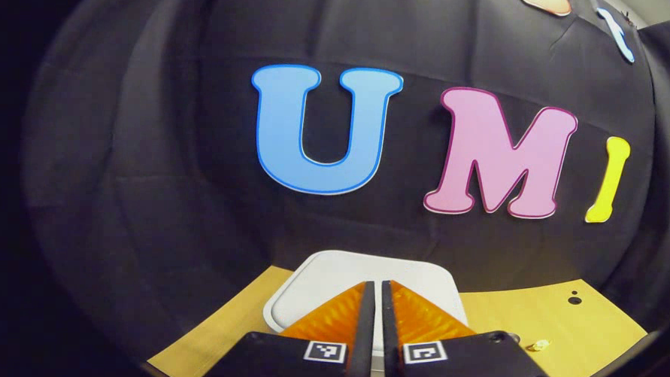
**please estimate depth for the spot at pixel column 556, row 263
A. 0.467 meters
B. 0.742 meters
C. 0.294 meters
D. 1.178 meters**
A

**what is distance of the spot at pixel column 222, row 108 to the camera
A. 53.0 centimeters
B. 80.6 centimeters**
A

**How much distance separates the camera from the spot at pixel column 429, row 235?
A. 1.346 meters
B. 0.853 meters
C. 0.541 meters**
C

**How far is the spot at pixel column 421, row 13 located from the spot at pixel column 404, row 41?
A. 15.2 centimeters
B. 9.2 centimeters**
B

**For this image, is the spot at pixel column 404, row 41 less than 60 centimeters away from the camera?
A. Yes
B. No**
A

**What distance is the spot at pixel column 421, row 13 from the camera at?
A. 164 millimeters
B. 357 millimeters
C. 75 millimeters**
B

